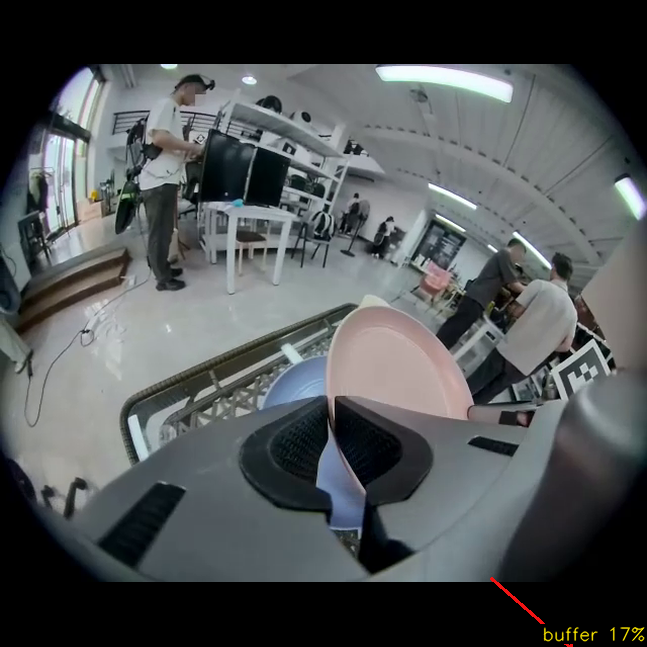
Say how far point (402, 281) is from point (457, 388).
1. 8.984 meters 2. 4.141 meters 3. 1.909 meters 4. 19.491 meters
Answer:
2. 4.141 meters
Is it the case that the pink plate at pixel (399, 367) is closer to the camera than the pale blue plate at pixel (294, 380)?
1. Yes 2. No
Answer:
1. Yes
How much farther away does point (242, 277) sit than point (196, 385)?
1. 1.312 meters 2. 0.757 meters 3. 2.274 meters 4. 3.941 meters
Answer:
1. 1.312 meters
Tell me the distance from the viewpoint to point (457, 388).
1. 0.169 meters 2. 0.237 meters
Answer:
1. 0.169 meters
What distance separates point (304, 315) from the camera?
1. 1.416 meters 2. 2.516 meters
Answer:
1. 1.416 meters
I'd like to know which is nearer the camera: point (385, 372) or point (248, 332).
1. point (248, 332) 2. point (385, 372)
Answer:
2. point (385, 372)
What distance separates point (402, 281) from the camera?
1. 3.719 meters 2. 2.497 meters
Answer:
1. 3.719 meters
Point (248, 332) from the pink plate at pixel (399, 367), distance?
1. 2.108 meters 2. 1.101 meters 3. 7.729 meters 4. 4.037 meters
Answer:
2. 1.101 meters
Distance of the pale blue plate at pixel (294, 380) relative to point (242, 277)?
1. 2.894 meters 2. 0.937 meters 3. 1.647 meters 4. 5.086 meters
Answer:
3. 1.647 meters
